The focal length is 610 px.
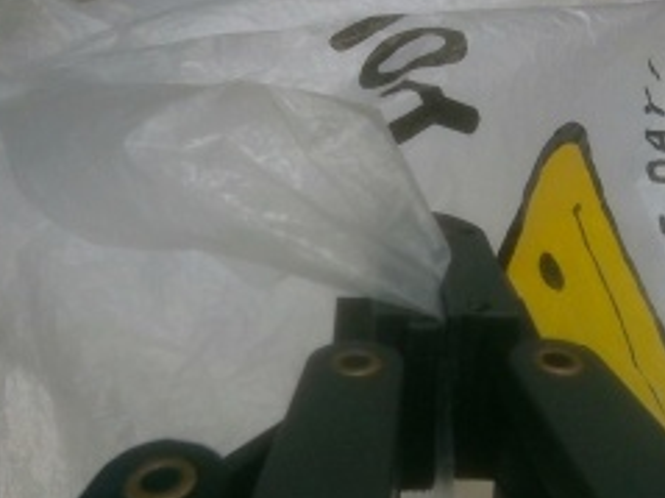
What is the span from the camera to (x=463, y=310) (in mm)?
81

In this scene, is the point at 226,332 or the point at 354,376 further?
the point at 226,332

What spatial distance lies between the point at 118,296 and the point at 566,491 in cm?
20.1

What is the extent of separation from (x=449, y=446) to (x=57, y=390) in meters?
0.168

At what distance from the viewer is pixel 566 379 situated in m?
0.067

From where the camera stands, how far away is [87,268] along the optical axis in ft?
0.771

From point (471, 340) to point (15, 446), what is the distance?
0.576 feet

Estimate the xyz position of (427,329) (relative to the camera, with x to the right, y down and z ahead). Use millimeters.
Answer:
(13, 11, 83)

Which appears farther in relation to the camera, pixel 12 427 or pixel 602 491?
pixel 12 427

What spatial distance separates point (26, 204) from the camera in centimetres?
24.8

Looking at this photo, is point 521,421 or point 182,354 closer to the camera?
point 521,421

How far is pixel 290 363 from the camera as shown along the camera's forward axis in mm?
221

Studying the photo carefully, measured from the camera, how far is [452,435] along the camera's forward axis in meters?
0.081

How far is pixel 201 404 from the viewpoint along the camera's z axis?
0.211m

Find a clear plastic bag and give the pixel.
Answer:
(198,168)

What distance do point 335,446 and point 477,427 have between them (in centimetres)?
2.9

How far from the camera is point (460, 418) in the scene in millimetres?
81

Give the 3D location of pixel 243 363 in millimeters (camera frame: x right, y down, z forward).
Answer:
(-31, 41, 220)
